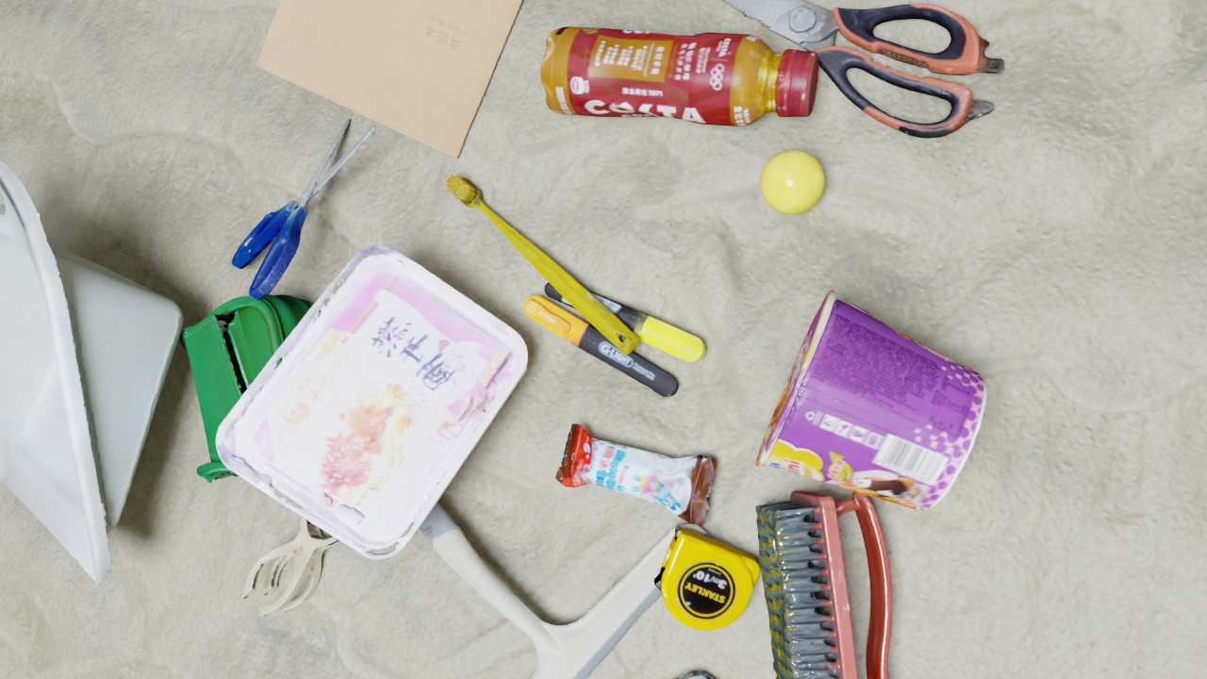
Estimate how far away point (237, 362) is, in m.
0.608
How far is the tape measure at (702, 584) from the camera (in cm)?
54.4
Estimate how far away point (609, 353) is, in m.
0.581
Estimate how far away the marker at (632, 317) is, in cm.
58.6
